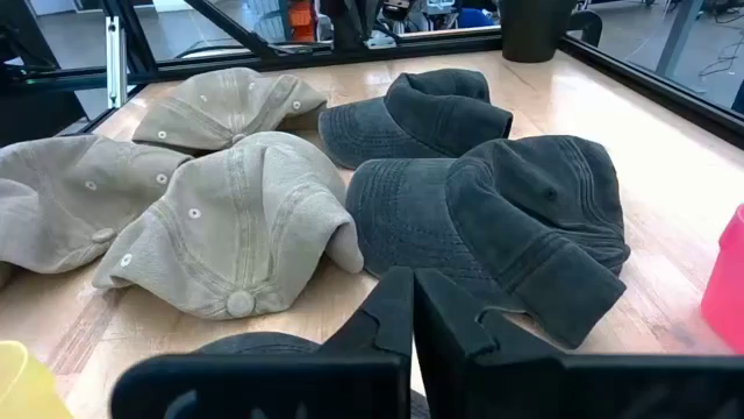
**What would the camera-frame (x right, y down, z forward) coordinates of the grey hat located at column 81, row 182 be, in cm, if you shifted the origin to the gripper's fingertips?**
(-26.5, -4.5, 21.7)

